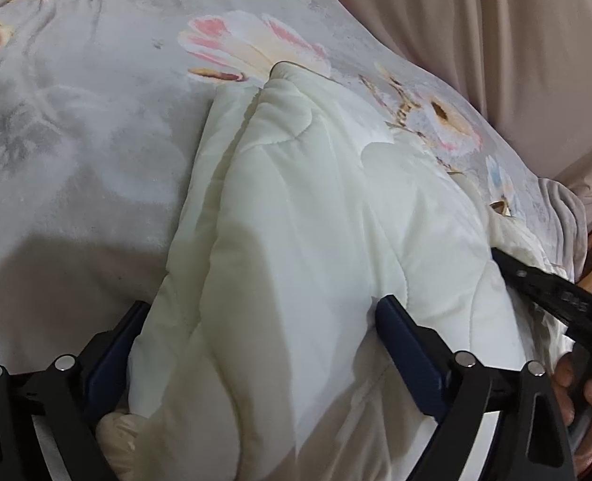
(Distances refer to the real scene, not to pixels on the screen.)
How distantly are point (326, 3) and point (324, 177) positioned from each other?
1.482 ft

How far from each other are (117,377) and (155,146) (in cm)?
13.1

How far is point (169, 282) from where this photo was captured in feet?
0.334

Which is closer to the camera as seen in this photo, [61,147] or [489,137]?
[61,147]

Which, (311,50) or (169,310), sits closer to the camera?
(169,310)

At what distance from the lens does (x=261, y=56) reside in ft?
0.885

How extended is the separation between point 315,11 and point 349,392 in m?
0.487

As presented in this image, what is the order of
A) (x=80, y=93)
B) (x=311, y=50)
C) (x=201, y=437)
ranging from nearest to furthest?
1. (x=201, y=437)
2. (x=80, y=93)
3. (x=311, y=50)

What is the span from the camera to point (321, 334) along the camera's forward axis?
9.9cm

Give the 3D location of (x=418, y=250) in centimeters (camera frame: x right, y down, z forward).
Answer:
(6.3, 0.6, 14.2)

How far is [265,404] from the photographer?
0.254 feet

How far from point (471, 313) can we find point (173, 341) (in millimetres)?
152

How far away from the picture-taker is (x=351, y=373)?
0.104 m

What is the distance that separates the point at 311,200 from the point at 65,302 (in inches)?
4.29

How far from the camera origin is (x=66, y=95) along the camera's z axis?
0.130m

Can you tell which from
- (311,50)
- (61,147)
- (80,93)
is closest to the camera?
(61,147)

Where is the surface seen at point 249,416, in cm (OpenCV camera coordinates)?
(-1.2, 5.3, 7.5)

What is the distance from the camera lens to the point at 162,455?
6.3cm

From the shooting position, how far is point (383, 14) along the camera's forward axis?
41.1 centimetres

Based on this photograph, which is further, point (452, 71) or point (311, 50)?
point (452, 71)

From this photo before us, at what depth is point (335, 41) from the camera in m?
0.366

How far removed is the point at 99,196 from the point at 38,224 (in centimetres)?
3.4

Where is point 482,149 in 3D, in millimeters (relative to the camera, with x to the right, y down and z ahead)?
(344, -154, 434)
